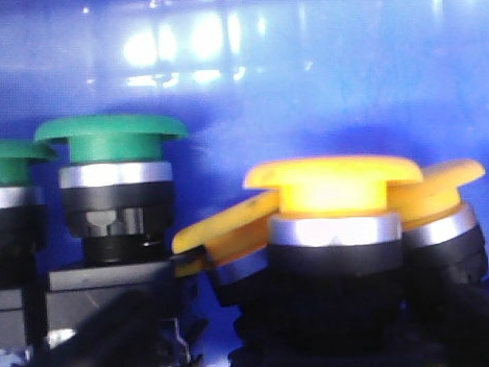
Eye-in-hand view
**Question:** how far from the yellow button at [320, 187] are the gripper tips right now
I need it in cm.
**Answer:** 4 centimeters.

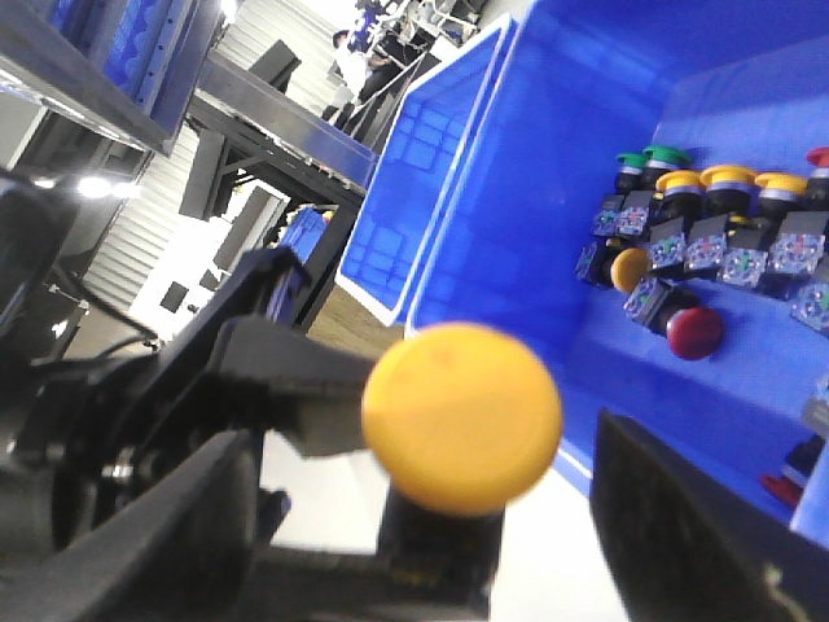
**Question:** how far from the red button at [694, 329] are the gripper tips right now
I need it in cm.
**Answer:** 36 centimeters.

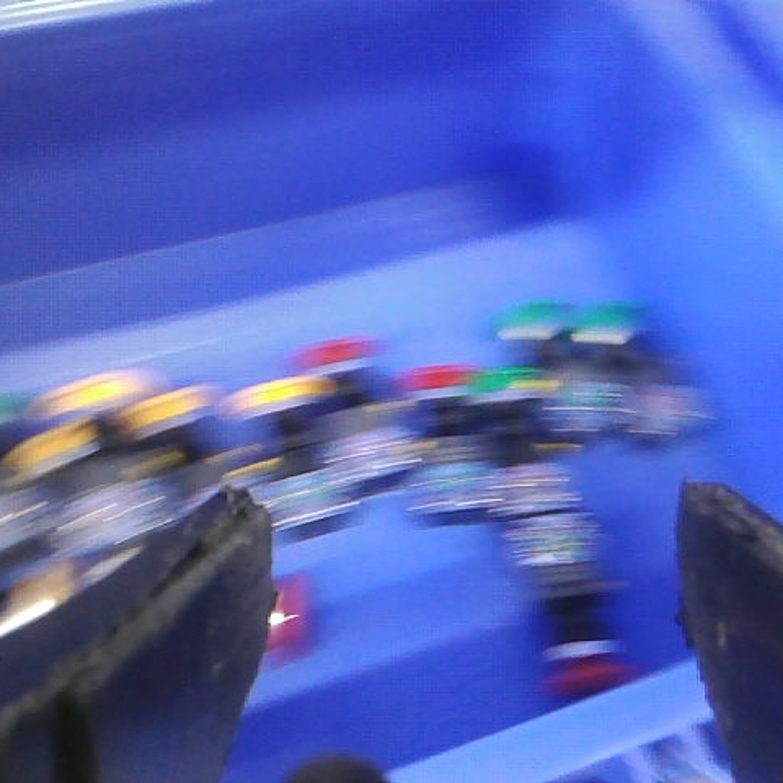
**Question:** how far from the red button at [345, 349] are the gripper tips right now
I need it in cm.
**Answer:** 30 centimeters.

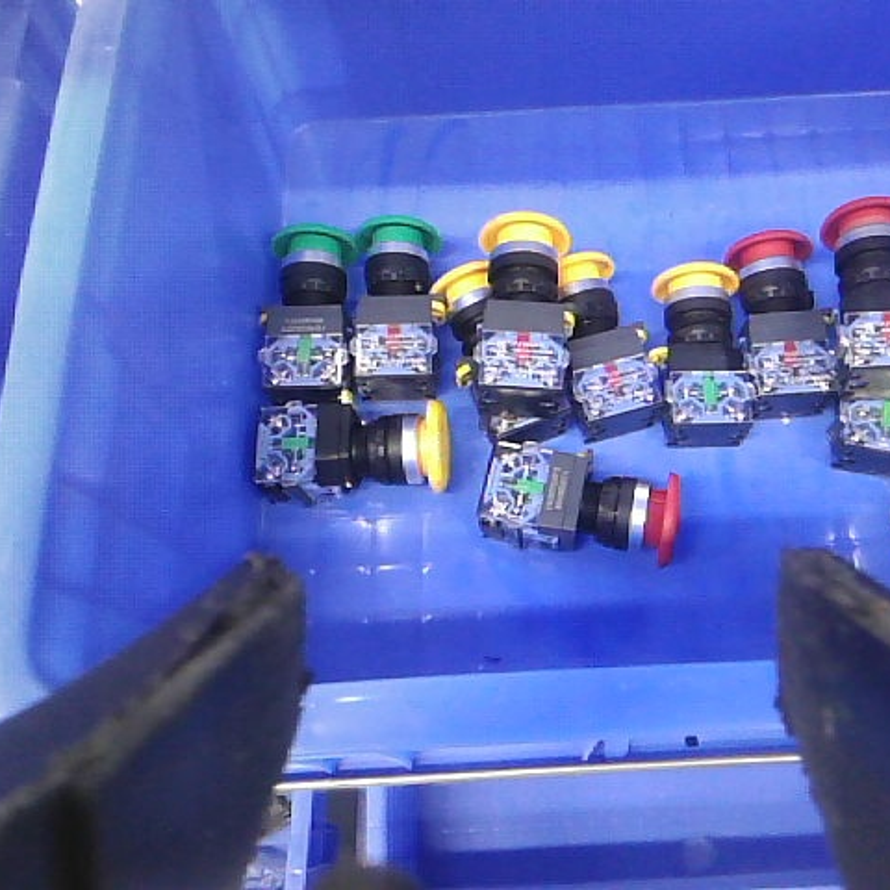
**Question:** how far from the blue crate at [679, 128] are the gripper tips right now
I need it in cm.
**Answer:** 39 centimeters.

